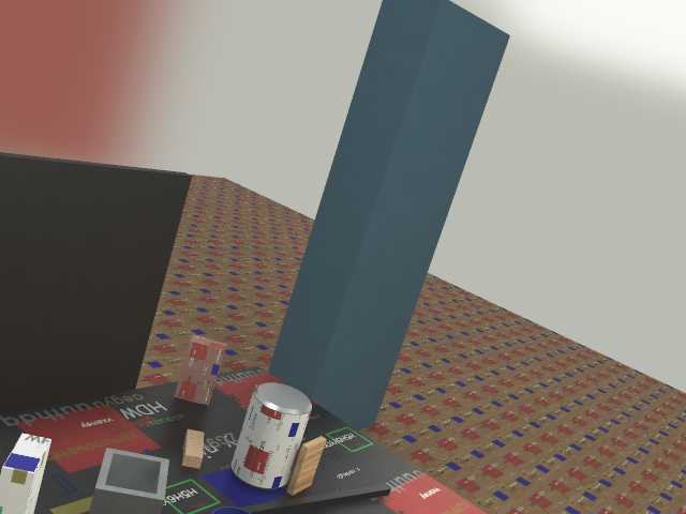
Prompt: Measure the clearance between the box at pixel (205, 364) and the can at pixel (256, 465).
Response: 129 millimeters

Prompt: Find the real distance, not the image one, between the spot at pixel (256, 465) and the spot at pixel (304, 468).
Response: 60 millimeters

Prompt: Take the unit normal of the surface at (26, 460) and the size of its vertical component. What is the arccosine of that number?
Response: 0 degrees

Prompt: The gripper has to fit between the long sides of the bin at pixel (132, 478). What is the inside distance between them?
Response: 52 millimeters

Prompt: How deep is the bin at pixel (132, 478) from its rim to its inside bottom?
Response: 33 millimeters

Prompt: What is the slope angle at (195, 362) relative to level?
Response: 90 degrees

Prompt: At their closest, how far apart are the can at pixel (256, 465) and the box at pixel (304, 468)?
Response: 7 millimeters

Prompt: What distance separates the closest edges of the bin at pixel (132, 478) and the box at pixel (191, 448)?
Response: 64 millimeters

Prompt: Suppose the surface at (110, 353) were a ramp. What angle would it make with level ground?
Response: 90 degrees

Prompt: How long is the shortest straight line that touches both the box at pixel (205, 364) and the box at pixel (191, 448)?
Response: 105 millimeters

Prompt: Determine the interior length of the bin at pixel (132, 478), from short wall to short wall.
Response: 61 millimeters

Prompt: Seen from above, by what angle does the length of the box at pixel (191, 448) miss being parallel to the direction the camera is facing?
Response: 13 degrees

